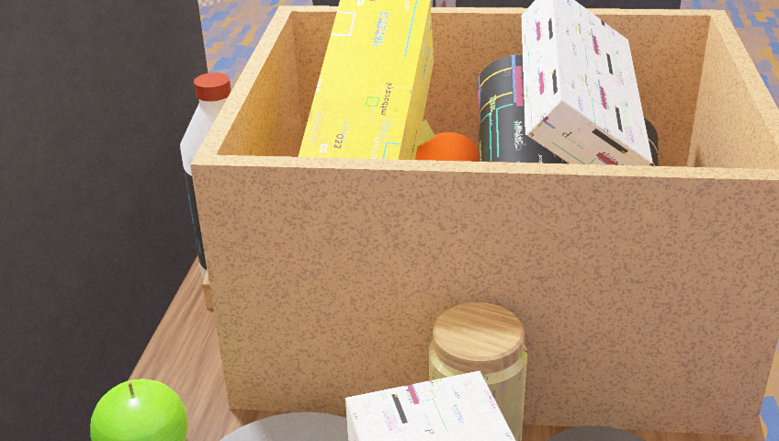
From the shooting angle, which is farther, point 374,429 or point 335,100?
point 335,100

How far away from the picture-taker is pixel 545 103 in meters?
0.683

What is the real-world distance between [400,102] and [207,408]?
284 mm

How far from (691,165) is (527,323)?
312 millimetres

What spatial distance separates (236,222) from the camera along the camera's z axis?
65.3 cm

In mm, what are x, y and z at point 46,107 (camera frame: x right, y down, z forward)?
(-364, -119, 1010)

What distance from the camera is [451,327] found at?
63.8 centimetres

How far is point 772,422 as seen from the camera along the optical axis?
2.024 meters

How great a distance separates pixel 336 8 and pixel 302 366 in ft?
1.117

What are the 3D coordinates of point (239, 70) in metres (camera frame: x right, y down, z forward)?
(-0.577, -0.577, 3.662)

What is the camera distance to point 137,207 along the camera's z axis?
1262 millimetres

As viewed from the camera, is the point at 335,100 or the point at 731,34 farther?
the point at 731,34

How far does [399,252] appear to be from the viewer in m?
0.653

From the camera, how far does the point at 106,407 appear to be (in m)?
0.671

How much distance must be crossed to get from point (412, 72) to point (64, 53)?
1.654 ft

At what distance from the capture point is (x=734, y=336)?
663 millimetres

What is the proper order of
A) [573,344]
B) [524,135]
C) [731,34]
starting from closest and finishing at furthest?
[573,344], [524,135], [731,34]

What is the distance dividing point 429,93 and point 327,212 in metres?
0.294

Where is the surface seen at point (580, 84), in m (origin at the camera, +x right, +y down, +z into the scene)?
(0.140, -0.099, 0.699)

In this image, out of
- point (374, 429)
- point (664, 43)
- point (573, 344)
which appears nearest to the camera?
point (374, 429)

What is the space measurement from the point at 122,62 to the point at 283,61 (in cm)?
42.7

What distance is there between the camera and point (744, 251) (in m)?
0.624
